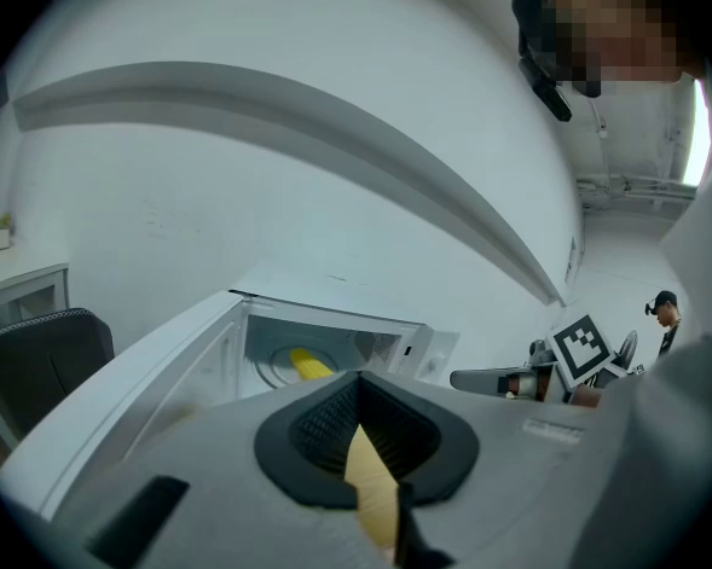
Operator: From this vantage point, how far off is the surface at (387,434) (cm)? Round it. Say it as you would aloud.
Robot: eight centimetres
Operator: checking depth order, the surface at (255,174) or the surface at (313,399) nearer the camera?
Robot: the surface at (313,399)
Operator: Please tell me the depth of the surface at (310,140) as seen from the camera. (in cm) Round it. Say it as you would aloud.
Robot: fifty-five centimetres
Operator: Is the distance from the camera to the surface at (262,370) smaller than the distance from the camera to the surface at (223,163)?
Robot: yes
Operator: distance camera the surface at (498,329)
(in cm) Round it. Say it as you would aloud.
Robot: one hundred twenty-one centimetres
Operator: what is distance between the surface at (498,329) and the surface at (313,399)
(in cm) Round it. Say it as you would aloud.
Robot: one hundred sixty-four centimetres
